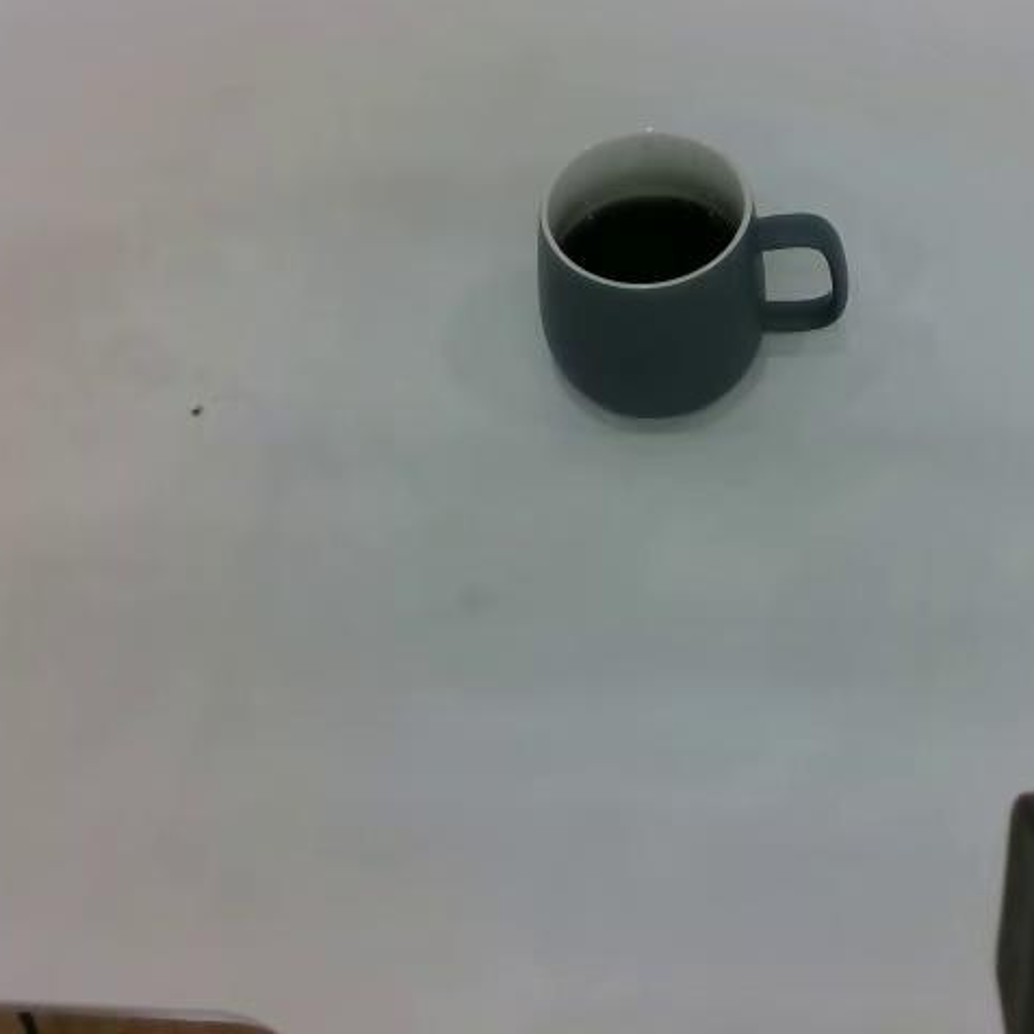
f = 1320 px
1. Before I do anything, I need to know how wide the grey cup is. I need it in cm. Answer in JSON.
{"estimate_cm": 10.3}
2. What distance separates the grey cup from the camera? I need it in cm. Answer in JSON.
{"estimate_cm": 52.4}
